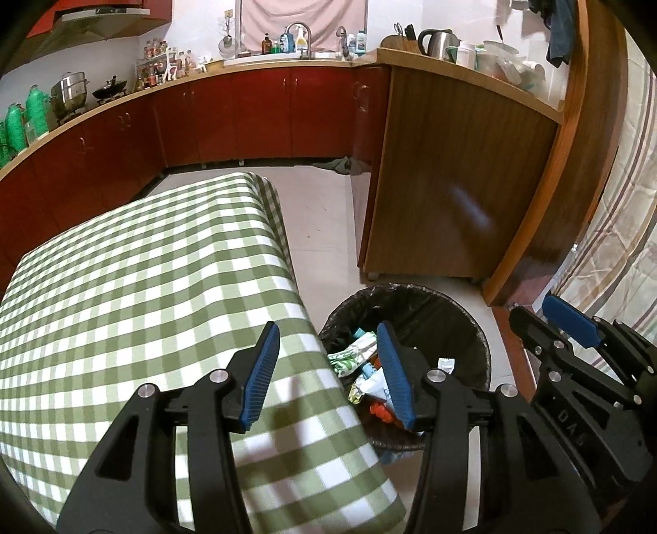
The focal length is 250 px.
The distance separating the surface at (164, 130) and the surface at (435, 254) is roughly 195 cm.
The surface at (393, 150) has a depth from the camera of 58 cm.
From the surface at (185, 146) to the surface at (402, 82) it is 171 cm.
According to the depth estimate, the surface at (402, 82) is 45 cm from the camera.
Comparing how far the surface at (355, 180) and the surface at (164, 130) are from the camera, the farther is the surface at (164, 130).
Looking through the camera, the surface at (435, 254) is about 82 cm away.
